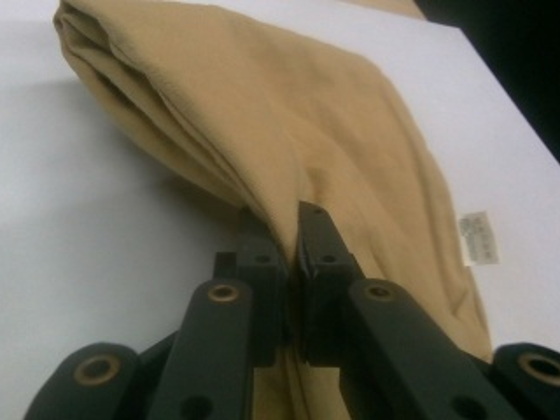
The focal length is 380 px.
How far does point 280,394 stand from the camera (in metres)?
0.096

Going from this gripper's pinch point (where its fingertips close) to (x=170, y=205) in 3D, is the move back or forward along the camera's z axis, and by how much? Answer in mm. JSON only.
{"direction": "forward", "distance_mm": 21}

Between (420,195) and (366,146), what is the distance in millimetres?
37

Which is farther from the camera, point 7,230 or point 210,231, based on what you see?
point 210,231

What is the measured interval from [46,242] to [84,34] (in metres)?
0.059

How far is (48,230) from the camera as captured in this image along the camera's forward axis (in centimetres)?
10.6

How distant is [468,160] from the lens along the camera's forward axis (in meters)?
0.306

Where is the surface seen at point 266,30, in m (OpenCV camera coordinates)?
(-0.007, -0.085, 0.179)

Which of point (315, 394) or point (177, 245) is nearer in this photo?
point (315, 394)

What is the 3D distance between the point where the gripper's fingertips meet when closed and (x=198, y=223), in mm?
32

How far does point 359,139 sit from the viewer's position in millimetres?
193

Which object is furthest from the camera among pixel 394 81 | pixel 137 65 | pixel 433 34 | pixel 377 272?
pixel 433 34

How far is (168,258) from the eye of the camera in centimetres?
12.5

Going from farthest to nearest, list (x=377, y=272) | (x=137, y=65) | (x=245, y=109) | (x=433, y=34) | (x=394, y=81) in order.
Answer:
(x=433, y=34)
(x=394, y=81)
(x=377, y=272)
(x=245, y=109)
(x=137, y=65)

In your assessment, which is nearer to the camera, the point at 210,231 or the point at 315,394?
the point at 315,394

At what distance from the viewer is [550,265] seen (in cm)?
30.5

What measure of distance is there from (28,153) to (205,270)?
2.70 inches

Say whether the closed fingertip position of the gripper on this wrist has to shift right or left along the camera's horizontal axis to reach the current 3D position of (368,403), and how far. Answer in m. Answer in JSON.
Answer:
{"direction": "right", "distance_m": 0.017}

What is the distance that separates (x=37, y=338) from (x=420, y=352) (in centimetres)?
9.2

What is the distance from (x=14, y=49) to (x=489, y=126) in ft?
1.234

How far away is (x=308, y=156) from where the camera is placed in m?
0.171

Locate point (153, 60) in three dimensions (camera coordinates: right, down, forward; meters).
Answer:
(-0.031, -0.036, 0.090)

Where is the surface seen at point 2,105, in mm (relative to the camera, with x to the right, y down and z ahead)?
(-90, -34, 114)

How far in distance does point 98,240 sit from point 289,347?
0.067m

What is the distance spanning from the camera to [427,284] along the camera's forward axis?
0.579 feet

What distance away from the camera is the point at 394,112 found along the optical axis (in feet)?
0.704

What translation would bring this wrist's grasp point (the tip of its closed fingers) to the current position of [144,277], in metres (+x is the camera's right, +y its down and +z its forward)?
(-0.042, 0.014, 0.003)
